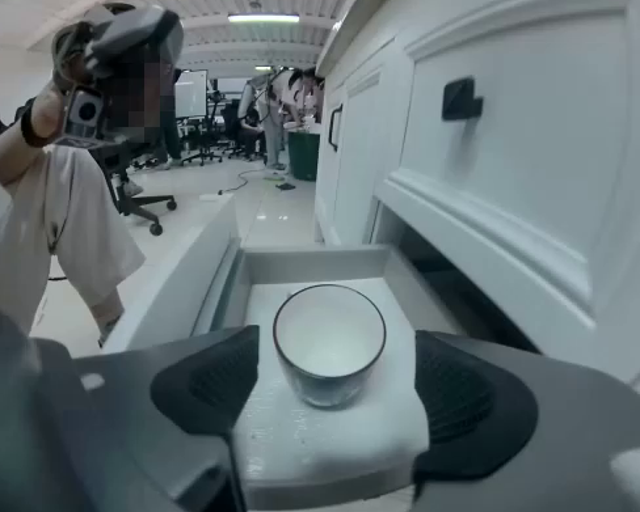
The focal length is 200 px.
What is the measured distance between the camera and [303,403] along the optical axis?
156mm

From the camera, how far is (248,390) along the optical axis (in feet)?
0.253

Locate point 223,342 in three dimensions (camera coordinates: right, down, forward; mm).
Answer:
(-34, 30, 64)

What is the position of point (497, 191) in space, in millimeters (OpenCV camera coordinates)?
(118, -41, 98)

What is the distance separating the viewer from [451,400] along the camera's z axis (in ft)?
0.174

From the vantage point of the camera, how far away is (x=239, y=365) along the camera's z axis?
7.1 centimetres

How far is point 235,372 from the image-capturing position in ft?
0.224

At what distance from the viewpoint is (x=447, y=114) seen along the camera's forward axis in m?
0.121

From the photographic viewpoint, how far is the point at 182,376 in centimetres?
4.4

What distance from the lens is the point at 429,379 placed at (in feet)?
0.221
